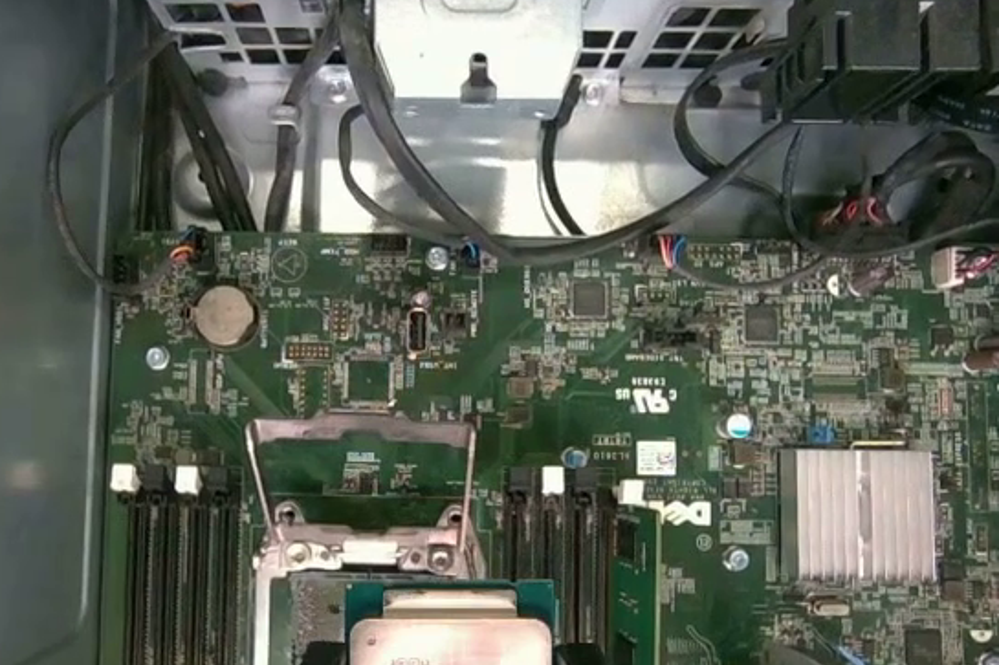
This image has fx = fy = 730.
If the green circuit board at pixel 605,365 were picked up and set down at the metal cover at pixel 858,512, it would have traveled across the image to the right.
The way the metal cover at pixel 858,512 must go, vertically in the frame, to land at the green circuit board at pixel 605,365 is up.
